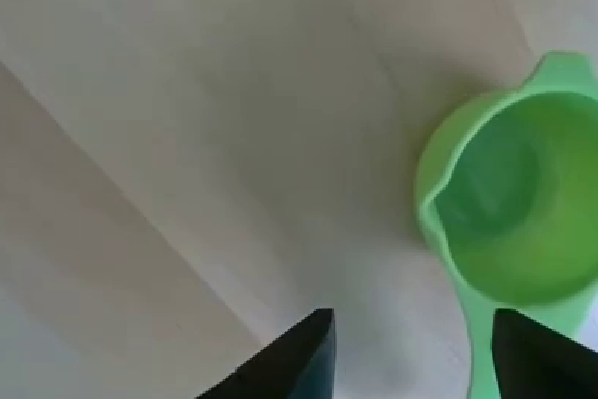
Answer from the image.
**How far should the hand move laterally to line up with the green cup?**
0.043 m to the right.

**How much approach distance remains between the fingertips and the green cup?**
Approximately 0.066 m.

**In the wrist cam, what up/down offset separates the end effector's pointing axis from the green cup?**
0.016 m up.

